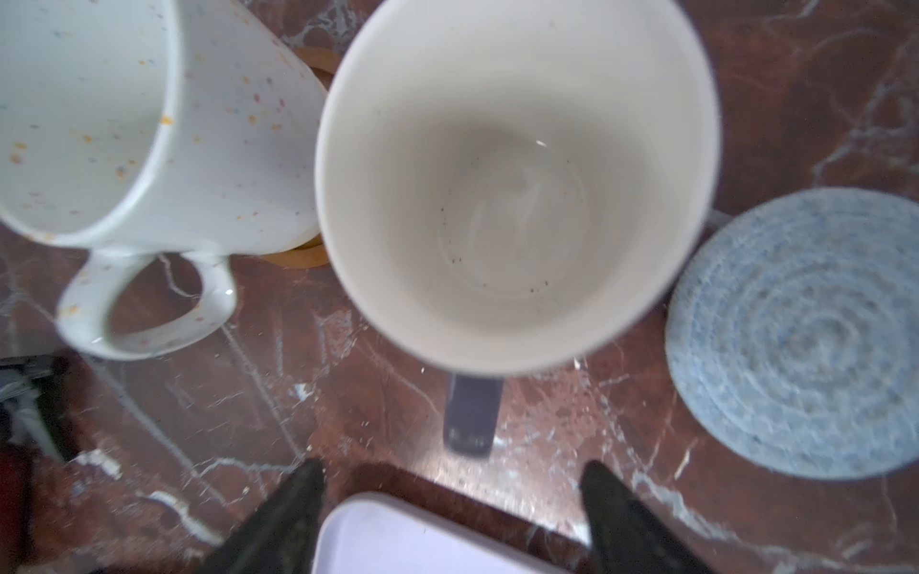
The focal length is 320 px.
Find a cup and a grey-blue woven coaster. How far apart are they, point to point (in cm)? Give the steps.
Cup: at (132, 160), depth ≈ 13.3 cm
Grey-blue woven coaster: at (792, 321), depth ≈ 13.0 cm
Gap across the image ≈ 27.6 cm
Depth gap = 13.3 - 13.0 = 0.3 cm
Total distance = √(gap across the image² + depth gap²) = √(27.6² + 0.3²) = 27.6 cm
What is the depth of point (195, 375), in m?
0.21
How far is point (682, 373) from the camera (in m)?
0.14
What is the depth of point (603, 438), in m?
0.16
